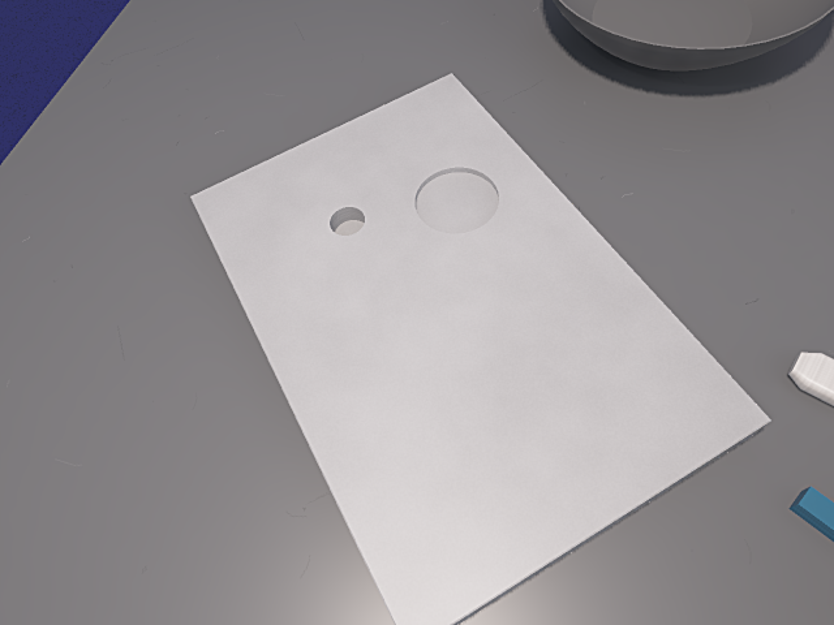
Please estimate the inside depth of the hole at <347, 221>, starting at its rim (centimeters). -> 1
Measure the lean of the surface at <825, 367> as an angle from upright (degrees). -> 90
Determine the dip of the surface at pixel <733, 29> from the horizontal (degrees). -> 0
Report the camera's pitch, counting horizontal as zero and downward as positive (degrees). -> 60
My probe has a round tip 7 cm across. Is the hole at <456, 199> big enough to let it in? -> No.
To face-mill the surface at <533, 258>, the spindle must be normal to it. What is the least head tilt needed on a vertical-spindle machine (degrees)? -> 0
